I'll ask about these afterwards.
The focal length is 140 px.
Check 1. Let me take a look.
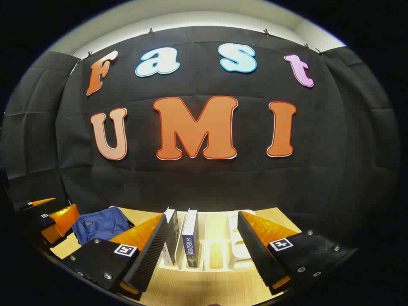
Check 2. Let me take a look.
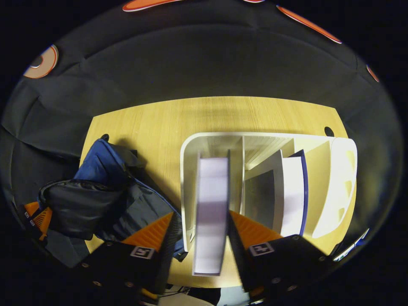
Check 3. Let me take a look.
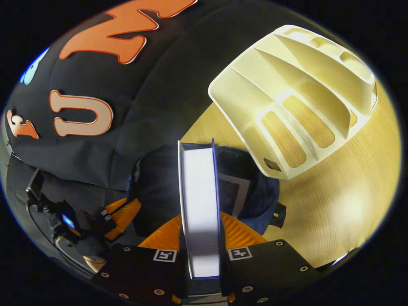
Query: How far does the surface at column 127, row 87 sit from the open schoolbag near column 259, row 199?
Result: 20.0 inches.
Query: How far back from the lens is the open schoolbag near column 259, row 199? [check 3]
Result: 10.5 inches.
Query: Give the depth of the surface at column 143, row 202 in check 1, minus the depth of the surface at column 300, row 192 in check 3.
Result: 17.8 inches.
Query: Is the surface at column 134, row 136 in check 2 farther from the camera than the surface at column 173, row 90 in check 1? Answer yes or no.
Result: No.
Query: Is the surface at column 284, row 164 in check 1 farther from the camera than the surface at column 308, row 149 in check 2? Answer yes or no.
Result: Yes.
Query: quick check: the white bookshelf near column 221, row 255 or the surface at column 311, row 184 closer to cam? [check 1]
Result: The white bookshelf near column 221, row 255.
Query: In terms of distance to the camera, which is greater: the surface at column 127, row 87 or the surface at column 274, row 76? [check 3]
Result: The surface at column 127, row 87.
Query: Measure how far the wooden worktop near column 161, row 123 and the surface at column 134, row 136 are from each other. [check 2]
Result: 4.1 inches.
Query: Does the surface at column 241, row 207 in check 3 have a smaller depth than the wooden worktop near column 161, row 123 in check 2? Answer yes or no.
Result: Yes.
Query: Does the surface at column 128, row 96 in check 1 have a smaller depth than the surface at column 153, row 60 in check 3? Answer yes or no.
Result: No.
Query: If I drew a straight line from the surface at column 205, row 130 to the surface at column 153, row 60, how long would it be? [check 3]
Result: 14.1 inches.
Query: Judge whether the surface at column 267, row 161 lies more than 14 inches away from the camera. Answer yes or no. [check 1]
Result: Yes.
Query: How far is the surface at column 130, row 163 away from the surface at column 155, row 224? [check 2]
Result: 9.4 inches.
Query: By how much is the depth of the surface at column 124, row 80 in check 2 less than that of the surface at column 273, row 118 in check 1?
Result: 12.6 inches.
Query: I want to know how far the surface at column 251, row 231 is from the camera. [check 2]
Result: 3.6 inches.
